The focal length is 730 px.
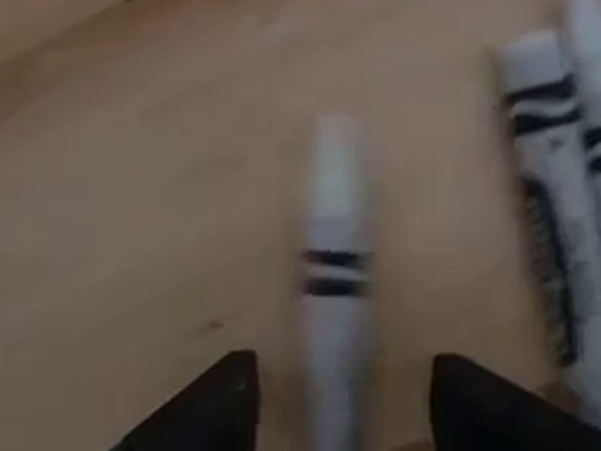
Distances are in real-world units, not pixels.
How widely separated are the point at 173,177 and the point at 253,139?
13 millimetres

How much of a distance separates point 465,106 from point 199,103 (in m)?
0.039

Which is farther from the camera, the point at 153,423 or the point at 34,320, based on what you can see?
the point at 34,320

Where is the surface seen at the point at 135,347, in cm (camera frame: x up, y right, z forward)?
(-1.9, -2.5, 10.9)

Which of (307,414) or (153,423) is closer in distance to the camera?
(153,423)

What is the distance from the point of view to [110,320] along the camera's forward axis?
0.109 m

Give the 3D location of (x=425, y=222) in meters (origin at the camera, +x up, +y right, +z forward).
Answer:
(0.000, 0.019, 0.110)

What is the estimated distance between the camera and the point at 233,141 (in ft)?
0.355

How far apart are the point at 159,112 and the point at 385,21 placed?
0.118 ft

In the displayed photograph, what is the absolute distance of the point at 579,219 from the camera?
0.104 meters

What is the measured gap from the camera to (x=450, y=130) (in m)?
0.109

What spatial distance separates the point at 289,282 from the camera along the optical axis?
0.109 meters

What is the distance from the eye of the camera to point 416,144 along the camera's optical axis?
0.358 feet

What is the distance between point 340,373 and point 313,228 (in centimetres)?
2.2

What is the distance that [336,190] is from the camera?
0.358ft

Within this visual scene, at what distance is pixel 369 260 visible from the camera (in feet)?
0.360

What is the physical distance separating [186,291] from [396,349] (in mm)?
33

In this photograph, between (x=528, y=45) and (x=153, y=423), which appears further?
(x=528, y=45)

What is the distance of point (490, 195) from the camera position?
4.32 inches

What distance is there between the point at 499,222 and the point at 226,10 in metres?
0.051

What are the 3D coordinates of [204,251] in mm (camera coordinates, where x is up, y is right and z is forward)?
(-4, -15, 109)
